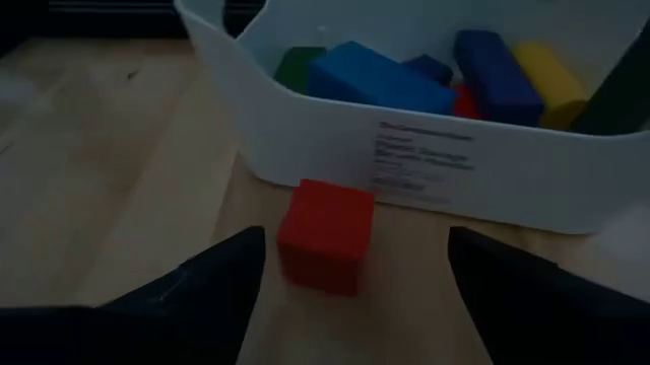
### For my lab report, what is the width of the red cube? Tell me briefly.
Looks like 1.2 inches.

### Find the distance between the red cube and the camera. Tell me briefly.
It's roughly 4.4 inches from the lens.

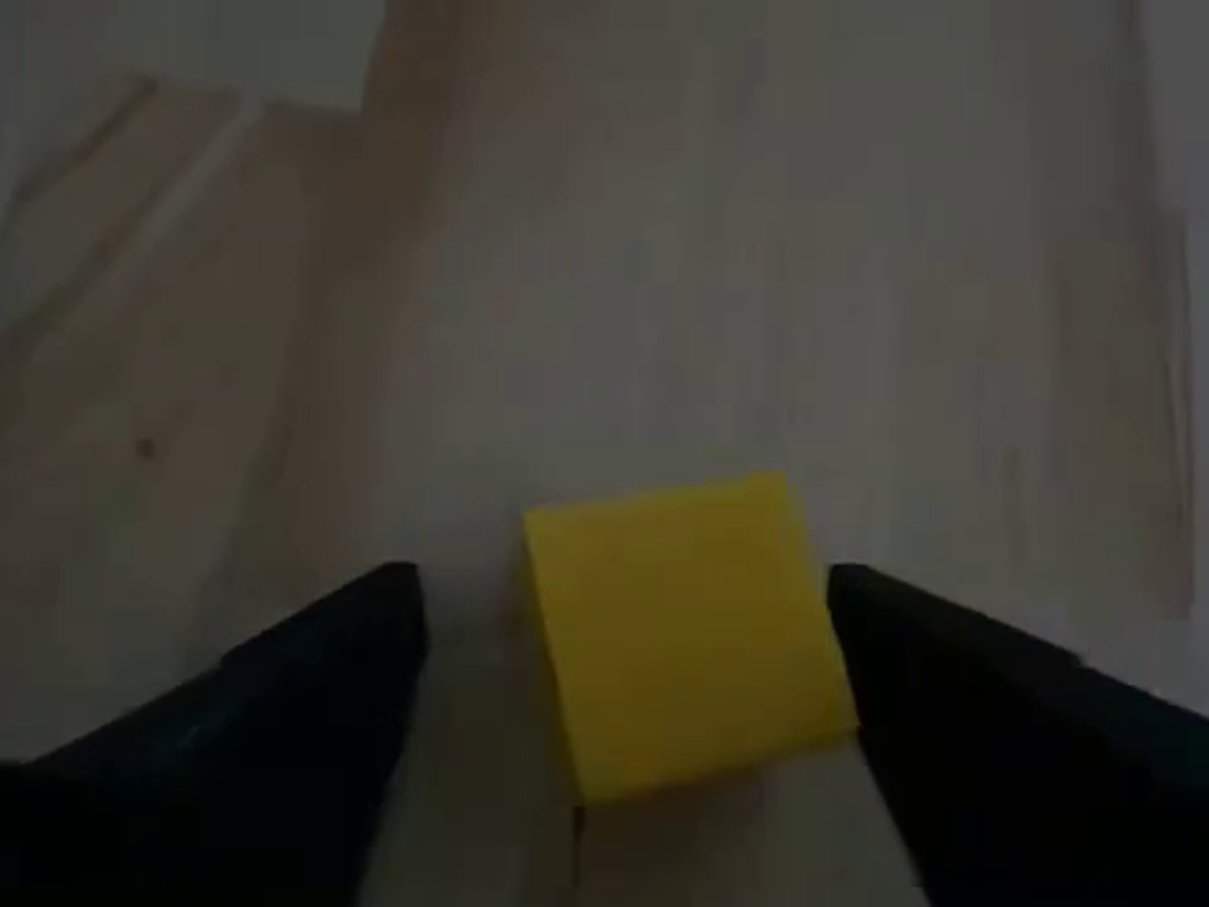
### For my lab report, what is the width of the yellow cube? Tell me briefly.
Looks like 1.2 inches.

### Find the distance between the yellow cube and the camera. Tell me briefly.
It's roughly 3.5 inches from the lens.

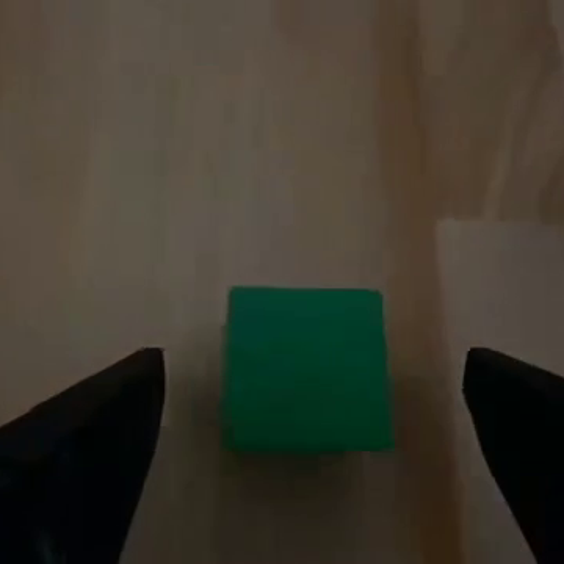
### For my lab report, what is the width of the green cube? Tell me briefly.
Looks like 1.2 inches.

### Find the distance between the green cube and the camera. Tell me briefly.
It's roughly 3.6 inches from the lens.

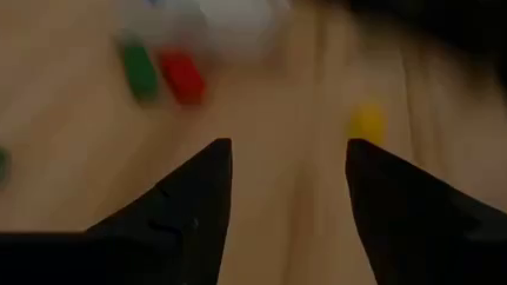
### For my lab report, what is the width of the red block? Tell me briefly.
Looks like 1.3 inches.

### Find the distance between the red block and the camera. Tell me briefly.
It's roughly 15.1 inches from the lens.

